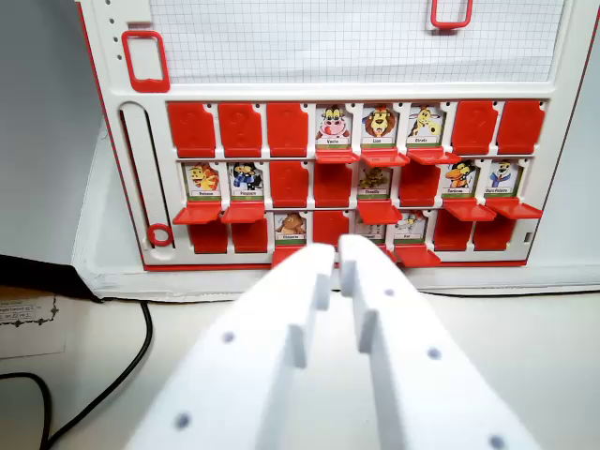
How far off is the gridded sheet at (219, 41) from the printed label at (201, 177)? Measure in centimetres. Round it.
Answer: around 9 cm
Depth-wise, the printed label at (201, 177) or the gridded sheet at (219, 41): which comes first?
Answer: the gridded sheet
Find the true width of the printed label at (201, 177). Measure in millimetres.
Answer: around 26 mm
